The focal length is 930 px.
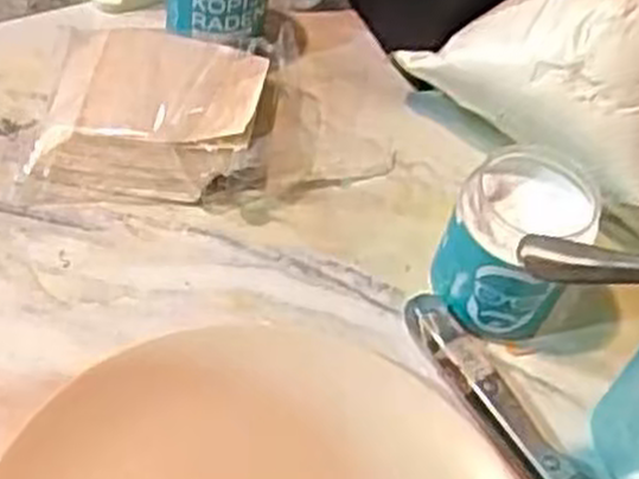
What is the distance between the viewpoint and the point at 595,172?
52.6 centimetres

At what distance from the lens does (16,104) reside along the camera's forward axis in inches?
21.94

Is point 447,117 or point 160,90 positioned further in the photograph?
point 447,117

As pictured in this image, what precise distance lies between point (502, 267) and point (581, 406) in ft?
0.293

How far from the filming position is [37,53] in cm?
57.6

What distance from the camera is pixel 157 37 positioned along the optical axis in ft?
1.848

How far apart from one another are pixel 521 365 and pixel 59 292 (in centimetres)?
24.6

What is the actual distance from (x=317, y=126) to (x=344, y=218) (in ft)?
0.228

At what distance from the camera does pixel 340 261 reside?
0.530 m

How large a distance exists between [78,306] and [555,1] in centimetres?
30.7

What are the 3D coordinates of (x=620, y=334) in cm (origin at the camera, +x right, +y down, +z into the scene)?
(15.5, 4.9, 51.8)

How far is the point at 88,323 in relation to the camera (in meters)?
0.486

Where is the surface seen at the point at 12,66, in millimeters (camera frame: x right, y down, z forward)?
(-194, -109, 569)

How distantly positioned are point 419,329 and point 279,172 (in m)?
0.125

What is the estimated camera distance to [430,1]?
629 mm

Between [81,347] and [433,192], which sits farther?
[433,192]

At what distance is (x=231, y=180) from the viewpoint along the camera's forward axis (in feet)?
1.731

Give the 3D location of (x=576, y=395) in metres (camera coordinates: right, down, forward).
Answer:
(0.128, 0.078, 0.502)

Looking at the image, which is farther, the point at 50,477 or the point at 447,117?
the point at 447,117

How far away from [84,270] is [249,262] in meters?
0.091

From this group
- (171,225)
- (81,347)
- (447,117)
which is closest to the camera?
(81,347)

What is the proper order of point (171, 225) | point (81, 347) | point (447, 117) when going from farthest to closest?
point (447, 117), point (171, 225), point (81, 347)

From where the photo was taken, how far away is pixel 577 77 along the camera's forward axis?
0.516 meters
